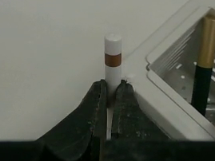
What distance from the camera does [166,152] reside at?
0.034m

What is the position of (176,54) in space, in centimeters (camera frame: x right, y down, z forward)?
(5.5, -2.1, 24.9)

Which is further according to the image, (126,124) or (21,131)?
(21,131)

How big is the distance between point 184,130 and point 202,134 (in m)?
0.011

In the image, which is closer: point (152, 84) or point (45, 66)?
point (152, 84)

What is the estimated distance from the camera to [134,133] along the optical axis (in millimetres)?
88

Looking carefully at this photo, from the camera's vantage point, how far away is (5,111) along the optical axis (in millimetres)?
334

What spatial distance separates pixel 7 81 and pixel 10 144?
12.83 inches

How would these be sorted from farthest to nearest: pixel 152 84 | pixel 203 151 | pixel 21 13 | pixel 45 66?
pixel 21 13, pixel 45 66, pixel 152 84, pixel 203 151

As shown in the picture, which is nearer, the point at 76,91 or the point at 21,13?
the point at 76,91

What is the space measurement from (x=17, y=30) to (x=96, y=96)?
0.900 ft

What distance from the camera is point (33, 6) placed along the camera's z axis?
1.268ft

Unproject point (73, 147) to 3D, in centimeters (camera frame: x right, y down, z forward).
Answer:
(-0.8, 1.6, 7.8)

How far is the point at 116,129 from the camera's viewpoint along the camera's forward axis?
0.092 m

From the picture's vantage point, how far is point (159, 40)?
0.221 metres

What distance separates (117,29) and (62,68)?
82 mm

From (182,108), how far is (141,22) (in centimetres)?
19.9

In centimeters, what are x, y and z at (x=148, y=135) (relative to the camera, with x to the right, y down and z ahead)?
(1.1, 1.5, 8.6)

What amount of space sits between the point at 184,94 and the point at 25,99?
0.166 metres

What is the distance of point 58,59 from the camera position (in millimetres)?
358

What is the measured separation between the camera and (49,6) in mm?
387

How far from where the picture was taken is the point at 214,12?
0.234 metres

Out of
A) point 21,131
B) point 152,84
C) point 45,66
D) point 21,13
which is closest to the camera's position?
point 152,84
